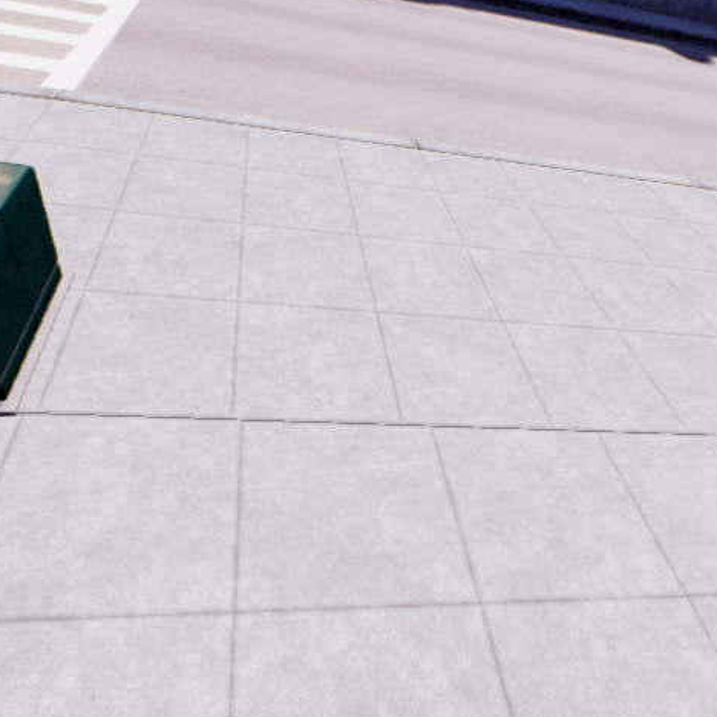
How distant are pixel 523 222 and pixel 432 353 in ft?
9.94

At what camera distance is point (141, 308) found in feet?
12.8

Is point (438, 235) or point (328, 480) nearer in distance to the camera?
point (328, 480)

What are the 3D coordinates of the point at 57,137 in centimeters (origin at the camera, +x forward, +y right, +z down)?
(547, -352, -258)

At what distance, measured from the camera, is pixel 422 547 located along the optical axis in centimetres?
306

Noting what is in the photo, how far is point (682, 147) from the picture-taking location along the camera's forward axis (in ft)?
35.9

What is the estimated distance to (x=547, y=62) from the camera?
14.2 metres

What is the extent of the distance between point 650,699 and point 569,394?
219 centimetres

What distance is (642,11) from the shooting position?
24229 mm

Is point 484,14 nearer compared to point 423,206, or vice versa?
point 423,206

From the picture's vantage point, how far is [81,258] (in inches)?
163

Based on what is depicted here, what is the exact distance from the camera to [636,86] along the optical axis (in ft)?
46.5

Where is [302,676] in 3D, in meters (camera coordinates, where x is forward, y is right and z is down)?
(2.44, -0.29, 1.59)

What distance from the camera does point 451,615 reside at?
2828 millimetres

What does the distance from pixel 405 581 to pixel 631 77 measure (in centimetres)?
1708

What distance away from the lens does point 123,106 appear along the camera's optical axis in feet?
20.7

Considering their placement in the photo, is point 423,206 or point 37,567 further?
point 423,206

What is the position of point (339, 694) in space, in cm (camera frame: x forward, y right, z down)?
(243, -10, 167)

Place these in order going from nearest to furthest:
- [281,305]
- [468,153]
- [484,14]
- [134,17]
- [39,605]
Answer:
1. [39,605]
2. [281,305]
3. [468,153]
4. [134,17]
5. [484,14]

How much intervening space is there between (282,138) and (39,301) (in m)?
4.33

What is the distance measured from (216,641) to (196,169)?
4985 mm

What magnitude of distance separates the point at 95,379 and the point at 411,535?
2396 millimetres

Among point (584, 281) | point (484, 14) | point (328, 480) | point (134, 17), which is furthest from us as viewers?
point (484, 14)
